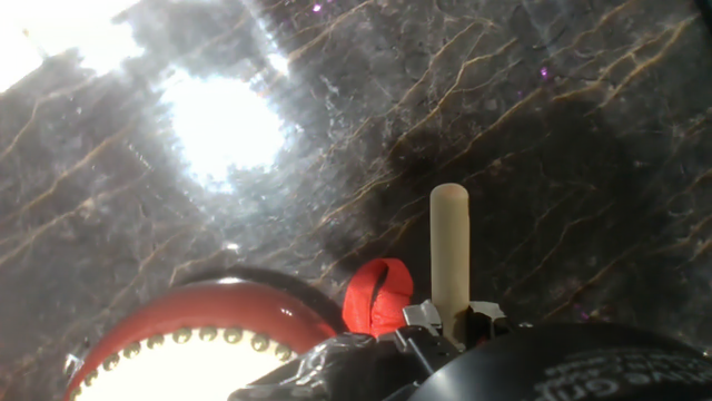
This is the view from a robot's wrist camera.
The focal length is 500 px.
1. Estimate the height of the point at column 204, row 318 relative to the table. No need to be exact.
Its height is 10 cm.
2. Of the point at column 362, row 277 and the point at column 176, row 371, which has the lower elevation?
The point at column 362, row 277 is lower.
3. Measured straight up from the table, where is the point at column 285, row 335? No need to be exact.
It's 9 cm up.
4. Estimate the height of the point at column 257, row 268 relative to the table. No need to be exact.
It's 0 cm up.
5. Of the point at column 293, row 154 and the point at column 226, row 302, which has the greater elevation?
The point at column 226, row 302 is higher.
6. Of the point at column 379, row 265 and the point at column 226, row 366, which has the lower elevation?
It's the point at column 379, row 265.
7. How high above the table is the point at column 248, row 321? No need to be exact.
It's 9 cm up.
